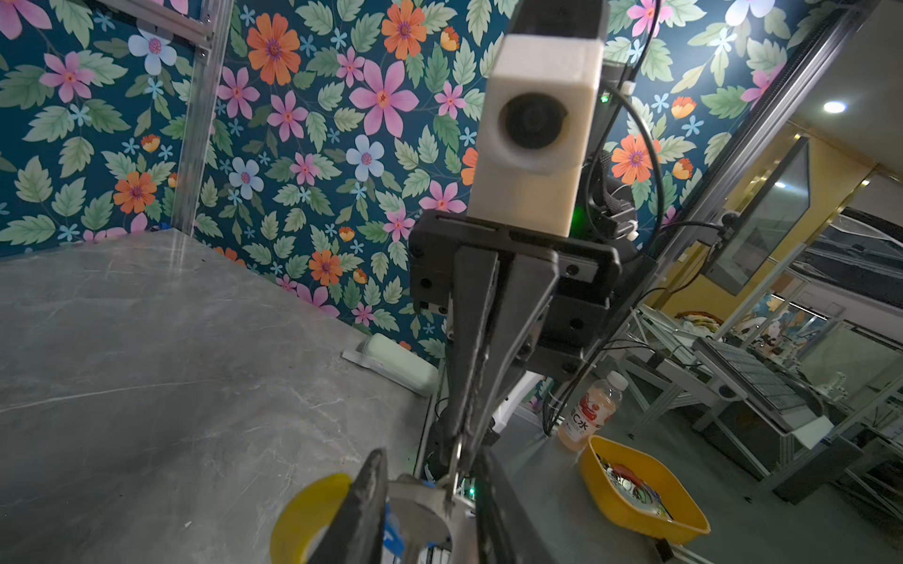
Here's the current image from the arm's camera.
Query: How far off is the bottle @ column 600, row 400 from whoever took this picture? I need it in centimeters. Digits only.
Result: 69.0
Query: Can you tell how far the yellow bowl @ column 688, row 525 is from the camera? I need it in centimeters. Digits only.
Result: 63.8
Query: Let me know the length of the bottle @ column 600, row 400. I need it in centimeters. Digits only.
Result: 19.9
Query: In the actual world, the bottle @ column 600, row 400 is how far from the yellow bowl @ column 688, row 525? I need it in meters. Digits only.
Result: 0.271
